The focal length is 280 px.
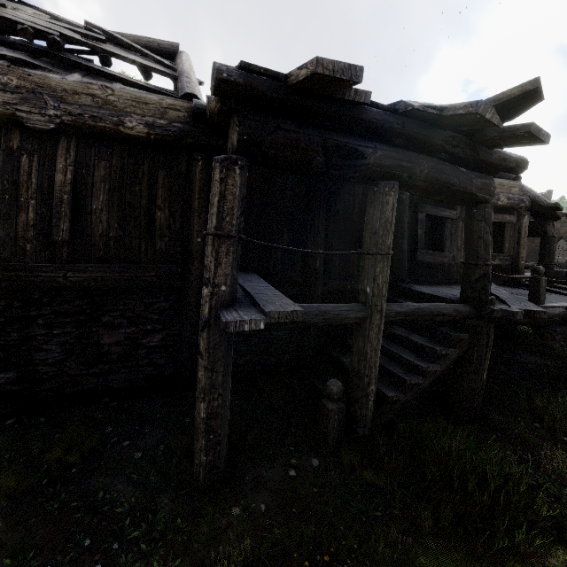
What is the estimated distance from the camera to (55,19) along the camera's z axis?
6.25 meters

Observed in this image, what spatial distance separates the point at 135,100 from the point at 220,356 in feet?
14.6

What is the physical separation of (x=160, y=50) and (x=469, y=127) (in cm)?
884

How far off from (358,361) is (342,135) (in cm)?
317

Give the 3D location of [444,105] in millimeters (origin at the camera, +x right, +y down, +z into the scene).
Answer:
(1993, -2202, 3514)

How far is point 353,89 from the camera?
3.20 metres

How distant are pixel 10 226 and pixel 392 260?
7383 millimetres

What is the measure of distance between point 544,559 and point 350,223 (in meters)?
5.61

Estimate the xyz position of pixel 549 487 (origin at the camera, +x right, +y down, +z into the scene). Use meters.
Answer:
(3.63, 2.79, 3.87)

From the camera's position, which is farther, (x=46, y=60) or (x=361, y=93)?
(x=46, y=60)

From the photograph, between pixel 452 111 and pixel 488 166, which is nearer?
pixel 452 111

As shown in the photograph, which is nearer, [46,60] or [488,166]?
[488,166]

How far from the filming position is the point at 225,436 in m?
3.66

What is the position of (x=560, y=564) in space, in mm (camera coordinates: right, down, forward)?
(2769, 2814, 2836)

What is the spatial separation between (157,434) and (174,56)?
9943mm

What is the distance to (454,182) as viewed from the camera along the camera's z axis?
4477mm

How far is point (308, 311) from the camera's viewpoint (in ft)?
12.7

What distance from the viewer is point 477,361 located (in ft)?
16.5

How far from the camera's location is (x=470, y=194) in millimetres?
4711

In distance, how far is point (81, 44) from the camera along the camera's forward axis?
5.33m

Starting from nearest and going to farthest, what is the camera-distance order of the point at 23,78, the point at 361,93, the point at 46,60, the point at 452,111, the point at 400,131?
the point at 361,93 → the point at 452,111 → the point at 400,131 → the point at 23,78 → the point at 46,60

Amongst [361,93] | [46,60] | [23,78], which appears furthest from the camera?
[46,60]

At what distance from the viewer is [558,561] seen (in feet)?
9.43
